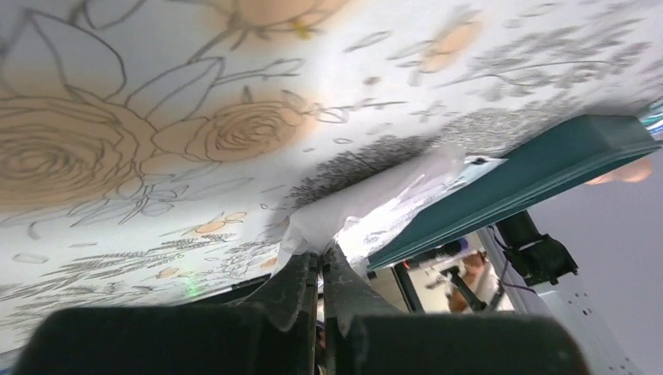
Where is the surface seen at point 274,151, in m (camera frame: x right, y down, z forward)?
(-0.016, -0.010, 0.102)

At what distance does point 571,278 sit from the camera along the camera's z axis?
0.636 metres

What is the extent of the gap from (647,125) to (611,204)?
0.638 meters

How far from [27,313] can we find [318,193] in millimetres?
140

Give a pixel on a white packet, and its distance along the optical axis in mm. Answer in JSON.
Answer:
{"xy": [372, 194], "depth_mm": 140}

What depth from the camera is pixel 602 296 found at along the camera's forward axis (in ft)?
2.925

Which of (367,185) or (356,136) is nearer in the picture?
(356,136)

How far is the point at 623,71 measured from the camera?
16.1 cm

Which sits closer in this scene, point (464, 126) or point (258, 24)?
point (258, 24)

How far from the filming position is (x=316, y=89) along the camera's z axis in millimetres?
81

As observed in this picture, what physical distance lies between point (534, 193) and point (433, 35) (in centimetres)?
17.6

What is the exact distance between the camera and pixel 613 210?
0.849 meters

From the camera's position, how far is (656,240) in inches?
31.38

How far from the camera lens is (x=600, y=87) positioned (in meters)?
0.170

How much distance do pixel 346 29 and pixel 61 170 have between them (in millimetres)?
63

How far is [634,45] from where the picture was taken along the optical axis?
0.135m

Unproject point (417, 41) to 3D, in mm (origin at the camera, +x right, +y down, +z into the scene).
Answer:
(18, -31, 79)
